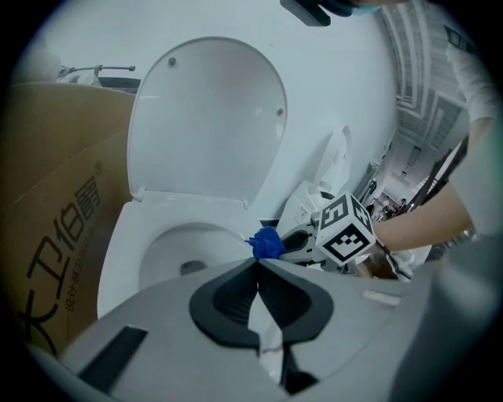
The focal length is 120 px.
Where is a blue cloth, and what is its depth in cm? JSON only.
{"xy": [267, 243], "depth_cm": 23.4}
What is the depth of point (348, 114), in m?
0.665
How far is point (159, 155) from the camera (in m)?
0.216
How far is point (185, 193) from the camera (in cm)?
29.5
